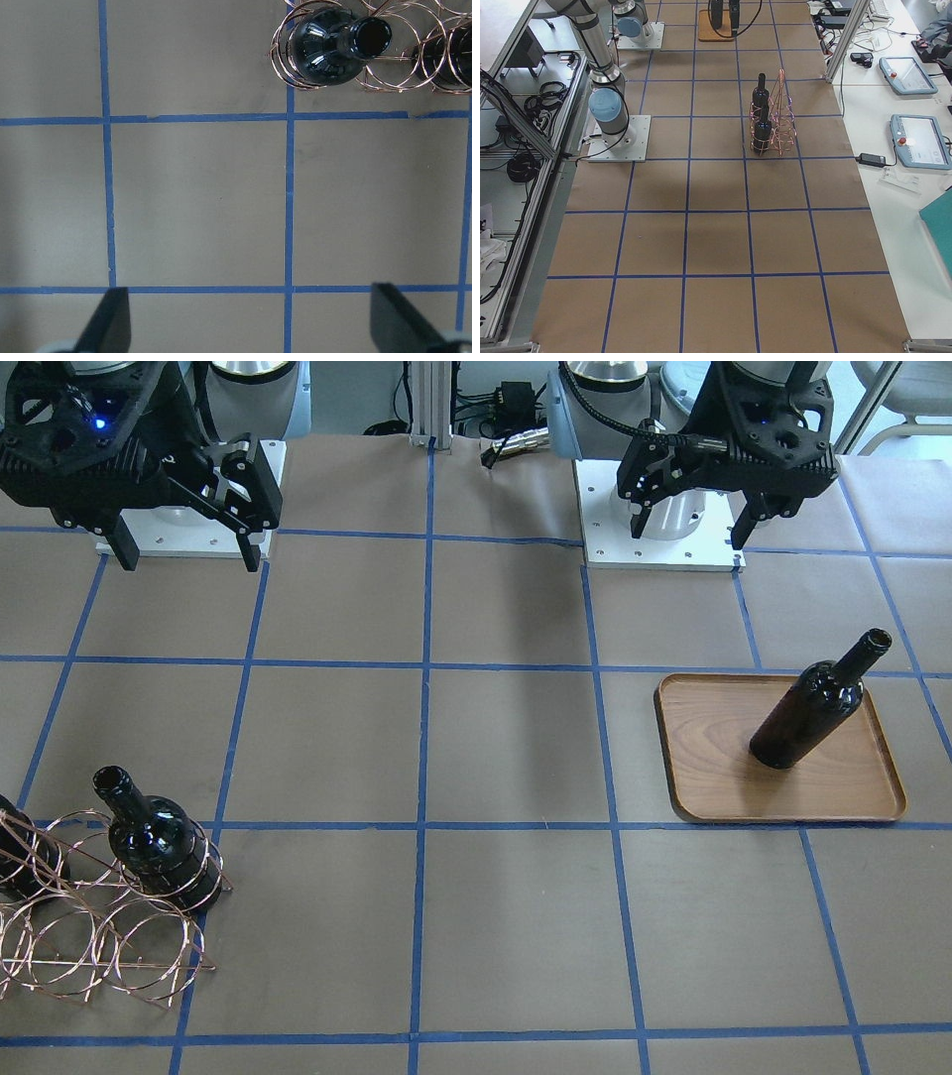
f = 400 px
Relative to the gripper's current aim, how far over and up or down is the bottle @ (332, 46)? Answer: Right: 3.3in / up: 4.8in
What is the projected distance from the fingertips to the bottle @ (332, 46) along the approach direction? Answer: 7.2in
